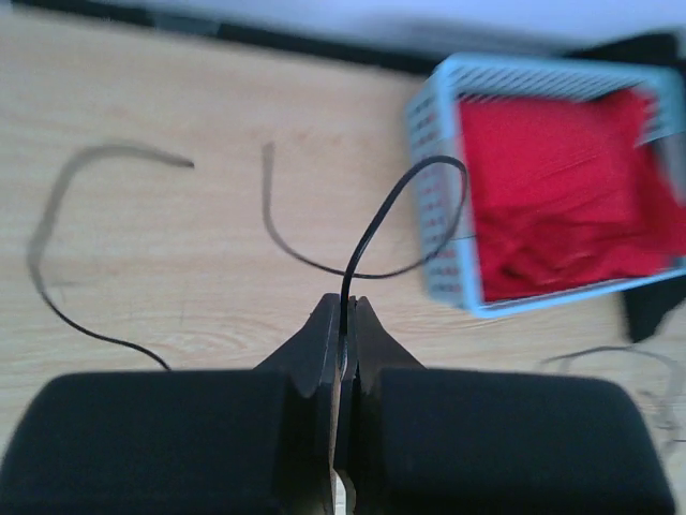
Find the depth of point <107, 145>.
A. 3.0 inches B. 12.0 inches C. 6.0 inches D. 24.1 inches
B.
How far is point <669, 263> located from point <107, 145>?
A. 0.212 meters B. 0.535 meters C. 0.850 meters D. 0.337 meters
B.
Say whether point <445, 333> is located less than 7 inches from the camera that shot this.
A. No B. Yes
A.
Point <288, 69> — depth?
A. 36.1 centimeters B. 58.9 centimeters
A.
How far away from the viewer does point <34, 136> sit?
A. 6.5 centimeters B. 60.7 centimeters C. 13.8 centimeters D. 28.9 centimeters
D.
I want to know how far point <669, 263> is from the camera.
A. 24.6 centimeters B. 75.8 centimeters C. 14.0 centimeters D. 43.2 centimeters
D.
